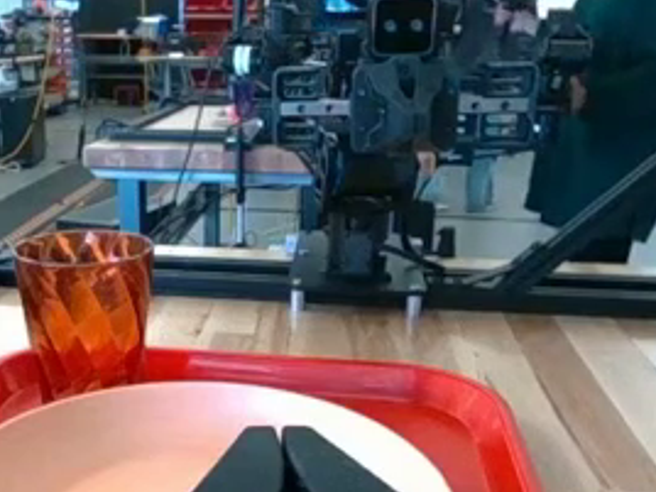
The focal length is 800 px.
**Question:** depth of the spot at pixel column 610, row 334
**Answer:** 72.1 cm

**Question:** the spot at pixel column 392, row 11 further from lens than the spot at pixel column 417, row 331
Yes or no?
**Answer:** No

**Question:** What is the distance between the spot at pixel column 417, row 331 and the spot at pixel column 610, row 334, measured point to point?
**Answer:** 16.6 cm

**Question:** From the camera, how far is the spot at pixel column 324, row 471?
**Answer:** 8.8 cm

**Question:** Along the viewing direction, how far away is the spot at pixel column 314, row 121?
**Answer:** 59.4 cm

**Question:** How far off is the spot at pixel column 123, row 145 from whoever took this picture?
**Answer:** 173.1 cm

